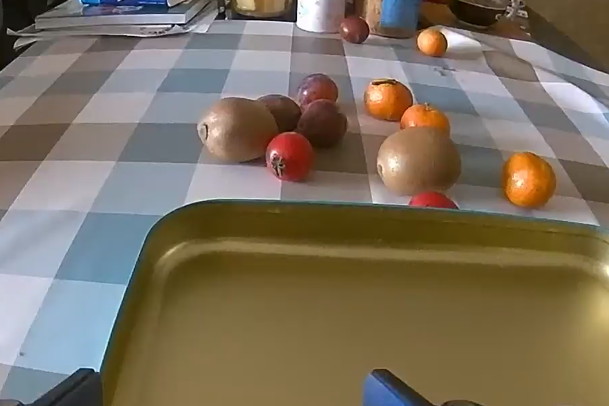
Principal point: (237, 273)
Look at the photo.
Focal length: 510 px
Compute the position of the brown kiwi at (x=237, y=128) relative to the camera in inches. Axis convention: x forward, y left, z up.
(13.6, 0.0, 3.6)

